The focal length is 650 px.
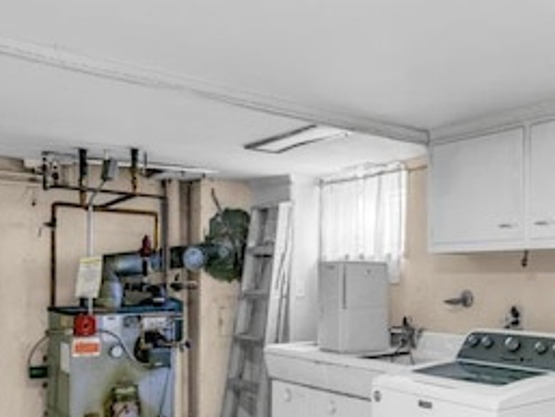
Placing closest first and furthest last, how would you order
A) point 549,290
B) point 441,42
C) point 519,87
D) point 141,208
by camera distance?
point 441,42, point 519,87, point 549,290, point 141,208

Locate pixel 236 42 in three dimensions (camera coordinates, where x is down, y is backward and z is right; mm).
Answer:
(-547, -2326, -118)

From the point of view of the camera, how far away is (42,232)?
4661 mm

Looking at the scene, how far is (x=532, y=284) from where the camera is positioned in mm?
3263

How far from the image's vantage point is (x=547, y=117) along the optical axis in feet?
9.35

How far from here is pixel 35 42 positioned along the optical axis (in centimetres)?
240

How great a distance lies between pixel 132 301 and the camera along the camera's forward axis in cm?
452

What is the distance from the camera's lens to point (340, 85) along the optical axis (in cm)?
275

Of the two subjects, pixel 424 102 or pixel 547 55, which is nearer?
pixel 547 55

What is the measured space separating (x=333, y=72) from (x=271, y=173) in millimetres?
2309

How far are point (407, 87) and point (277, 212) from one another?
2246 mm

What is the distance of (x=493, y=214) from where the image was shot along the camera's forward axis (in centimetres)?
308

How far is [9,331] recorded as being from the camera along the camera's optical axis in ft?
14.8

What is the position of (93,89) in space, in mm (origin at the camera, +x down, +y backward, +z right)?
(-471, -2927, -729)

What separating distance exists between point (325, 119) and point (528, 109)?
944 millimetres

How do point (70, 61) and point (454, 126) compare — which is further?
point (454, 126)

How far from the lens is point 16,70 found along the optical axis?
271cm

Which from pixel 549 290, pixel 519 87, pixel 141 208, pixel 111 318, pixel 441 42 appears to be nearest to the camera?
pixel 441 42

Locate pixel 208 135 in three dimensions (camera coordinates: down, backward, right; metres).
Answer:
(-0.38, -3.67, -0.34)

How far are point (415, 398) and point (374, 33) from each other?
57.1 inches

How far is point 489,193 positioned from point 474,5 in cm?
139

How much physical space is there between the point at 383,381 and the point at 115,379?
1.95 m

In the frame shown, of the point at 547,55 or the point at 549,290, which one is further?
the point at 549,290
